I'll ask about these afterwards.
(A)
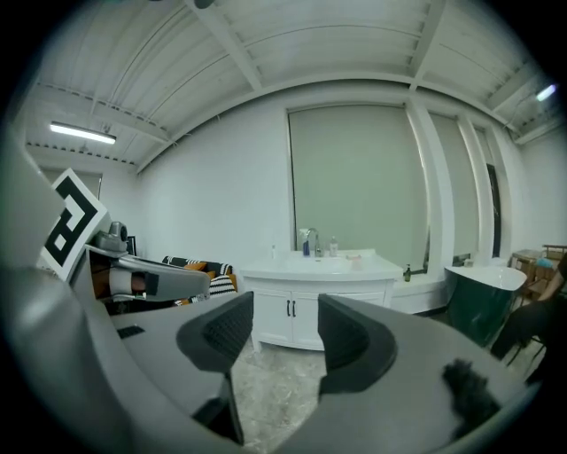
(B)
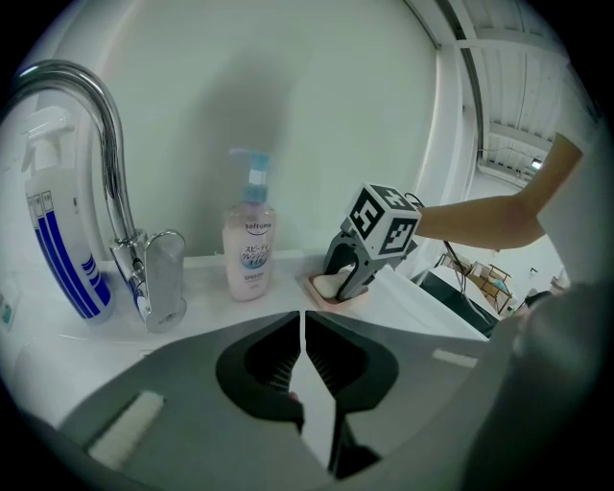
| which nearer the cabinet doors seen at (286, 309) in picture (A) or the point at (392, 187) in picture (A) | cabinet doors seen at (286, 309) in picture (A) |
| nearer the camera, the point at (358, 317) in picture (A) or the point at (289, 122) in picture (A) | point at (358, 317) in picture (A) |
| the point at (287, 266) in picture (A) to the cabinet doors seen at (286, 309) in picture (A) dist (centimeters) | 29 |
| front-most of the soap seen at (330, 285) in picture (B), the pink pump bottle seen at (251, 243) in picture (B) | pink pump bottle |
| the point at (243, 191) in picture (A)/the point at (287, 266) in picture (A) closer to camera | point at (287, 266) in picture (A) |
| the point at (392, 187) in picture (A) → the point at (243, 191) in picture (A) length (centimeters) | 162 |
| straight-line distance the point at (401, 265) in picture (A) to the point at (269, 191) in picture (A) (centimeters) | 163 |
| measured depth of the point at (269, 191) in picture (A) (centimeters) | 132 |
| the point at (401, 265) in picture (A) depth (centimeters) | 115 |
